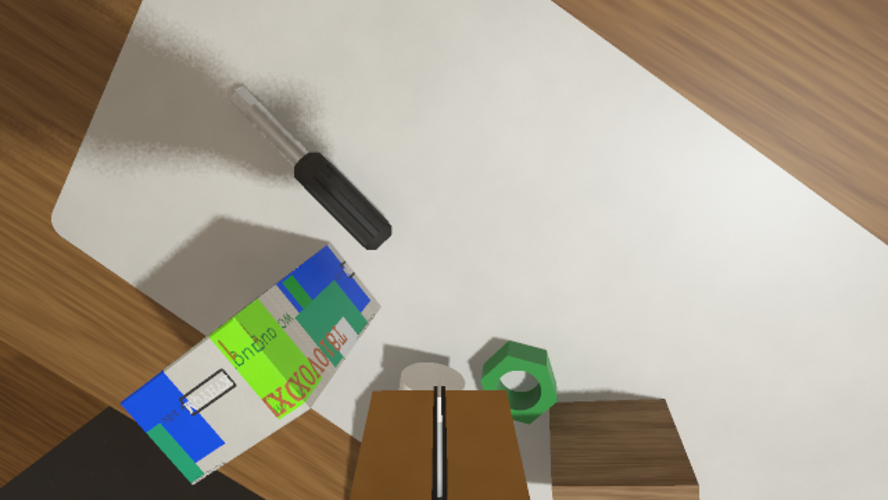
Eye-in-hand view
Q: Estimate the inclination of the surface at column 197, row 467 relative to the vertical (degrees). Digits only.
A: 90
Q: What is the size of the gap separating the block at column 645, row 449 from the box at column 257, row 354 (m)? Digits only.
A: 0.096
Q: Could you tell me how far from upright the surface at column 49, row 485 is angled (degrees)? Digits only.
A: 0
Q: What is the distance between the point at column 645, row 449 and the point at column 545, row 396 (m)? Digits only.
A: 0.048
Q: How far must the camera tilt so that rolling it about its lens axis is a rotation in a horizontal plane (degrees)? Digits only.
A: 19
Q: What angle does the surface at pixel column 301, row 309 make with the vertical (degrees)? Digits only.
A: 0
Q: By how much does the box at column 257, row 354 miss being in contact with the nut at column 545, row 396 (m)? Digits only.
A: 0.058
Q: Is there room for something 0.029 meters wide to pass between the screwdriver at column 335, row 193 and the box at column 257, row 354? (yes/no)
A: no
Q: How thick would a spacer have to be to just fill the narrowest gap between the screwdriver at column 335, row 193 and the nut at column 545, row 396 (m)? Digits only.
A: 0.077
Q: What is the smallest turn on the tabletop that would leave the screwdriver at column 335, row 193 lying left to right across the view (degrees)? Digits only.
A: 45
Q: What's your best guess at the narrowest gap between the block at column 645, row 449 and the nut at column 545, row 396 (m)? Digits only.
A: 0.005
